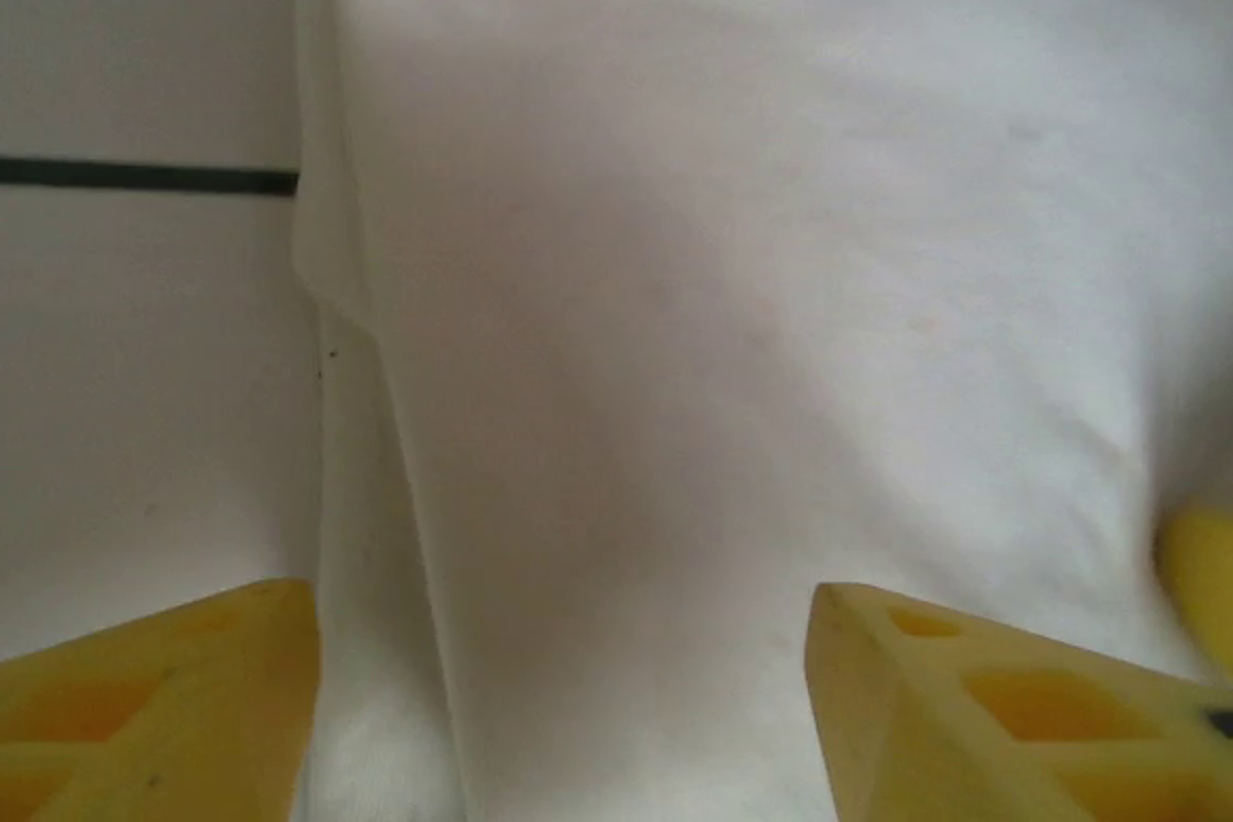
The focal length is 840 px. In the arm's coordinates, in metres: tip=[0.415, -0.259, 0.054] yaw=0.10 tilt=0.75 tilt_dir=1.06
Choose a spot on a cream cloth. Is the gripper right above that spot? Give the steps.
Cream cloth: pixel (723, 270)
Going straight down, the gripper lands at: (431, 567)
Gap right in the image ≈ 0.056 m
Gap up in the image ≈ 0.052 m
Image right, in the arm's axes = (cos(yaw), sin(yaw)) = (cos(0.10), sin(0.10)) = (0.995, 0.100)
Image up, in the arm's axes = (-sin(yaw), cos(yaw)) = (-0.100, 0.995)
Move = gap right × image right + gap up × image up = 0.056 × (0.995, 0.100) + 0.052 × (-0.100, 0.995) = (0.051, 0.057) m
Target = tip + move = (0.415, -0.259) + (0.051, 0.057) = (0.466, -0.202) m
Length of the move = √(0.051² + 0.057²) = 0.076 m
Lined up (within 0.02 m)? 0.076 ≥ 0.02, so no
